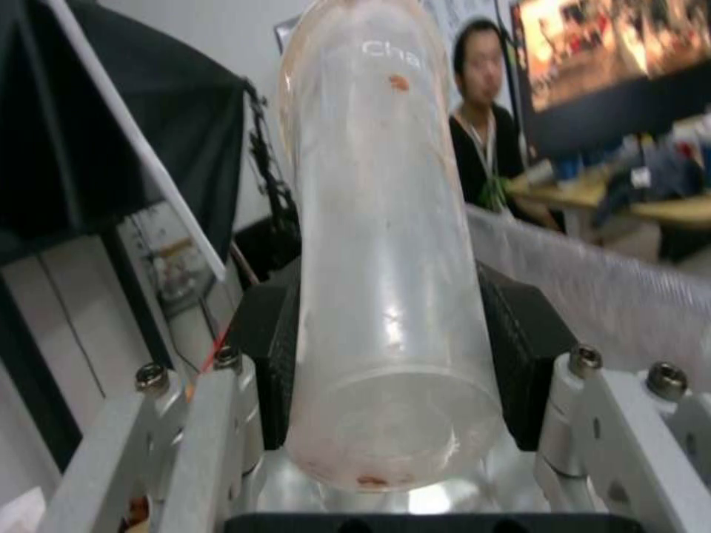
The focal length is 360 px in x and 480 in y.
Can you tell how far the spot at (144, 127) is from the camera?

97.9 cm

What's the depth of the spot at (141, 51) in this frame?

98.2 cm

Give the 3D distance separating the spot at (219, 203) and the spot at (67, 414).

57.6 cm

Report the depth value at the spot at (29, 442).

74.1 cm

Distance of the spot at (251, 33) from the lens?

235.6 cm

